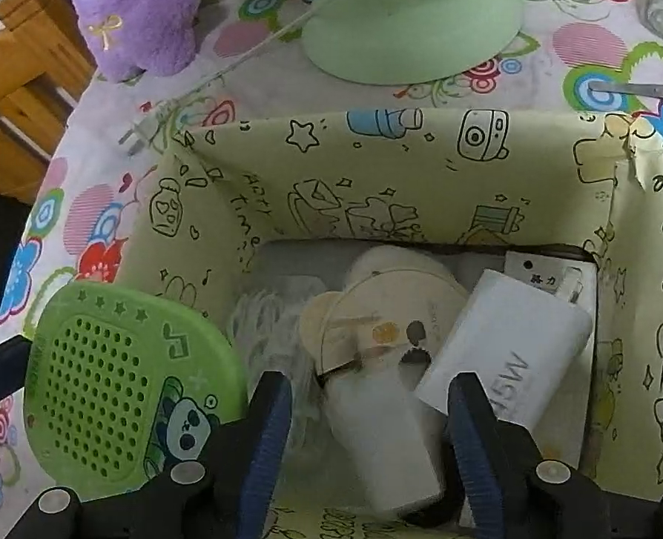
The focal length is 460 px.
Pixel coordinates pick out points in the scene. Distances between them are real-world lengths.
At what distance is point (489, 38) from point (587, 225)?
0.182 meters

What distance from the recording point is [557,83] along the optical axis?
0.845ft

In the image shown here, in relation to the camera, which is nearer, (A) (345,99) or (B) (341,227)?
(B) (341,227)

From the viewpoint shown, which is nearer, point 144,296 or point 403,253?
point 144,296

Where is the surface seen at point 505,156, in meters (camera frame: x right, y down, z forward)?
(0.061, -0.040, 0.149)

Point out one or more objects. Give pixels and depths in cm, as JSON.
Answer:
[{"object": "paper box", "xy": [431, 149], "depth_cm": 15.7}, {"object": "green fan", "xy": [409, 23], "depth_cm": 29.0}, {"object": "white block", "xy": [391, 445], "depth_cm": 16.4}]

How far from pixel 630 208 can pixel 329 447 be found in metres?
0.160

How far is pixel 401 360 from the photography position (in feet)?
0.600

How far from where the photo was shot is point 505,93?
0.265 m

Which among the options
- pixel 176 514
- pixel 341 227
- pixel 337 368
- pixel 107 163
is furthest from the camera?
pixel 107 163

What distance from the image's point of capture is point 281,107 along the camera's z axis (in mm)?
318

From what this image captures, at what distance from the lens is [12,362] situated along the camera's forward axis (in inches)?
5.30

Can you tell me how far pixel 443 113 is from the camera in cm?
14.8

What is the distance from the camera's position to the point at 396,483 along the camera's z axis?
15.7 cm

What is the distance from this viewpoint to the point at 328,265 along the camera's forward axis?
241mm

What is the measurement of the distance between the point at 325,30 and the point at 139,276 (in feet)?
0.819

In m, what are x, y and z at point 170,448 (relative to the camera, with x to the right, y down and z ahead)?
(-0.046, 0.050, 0.117)

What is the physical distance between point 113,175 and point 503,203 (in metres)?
0.314
